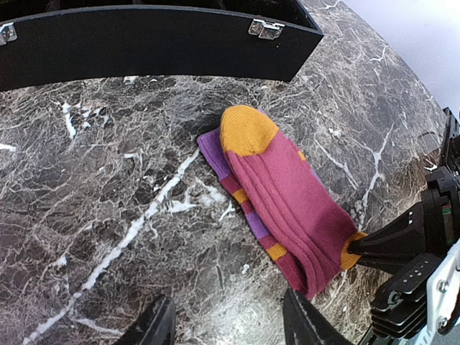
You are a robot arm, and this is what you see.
How far must I translate sideways so my jaws align with the sock near (296, 208)?
[A] 5.6 cm to the right
[B] 5.6 cm to the left

A

How far must I translate sideways so my jaws align with the black case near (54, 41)?
[A] 13.7 cm to the left
[B] 13.7 cm to the right

A

Project the fingertip-to-sock near (296, 208) vector onto the approach axis: how long is it?
[A] 28.1 cm
[B] 46.7 cm
[C] 16.9 cm
[D] 10.2 cm

D

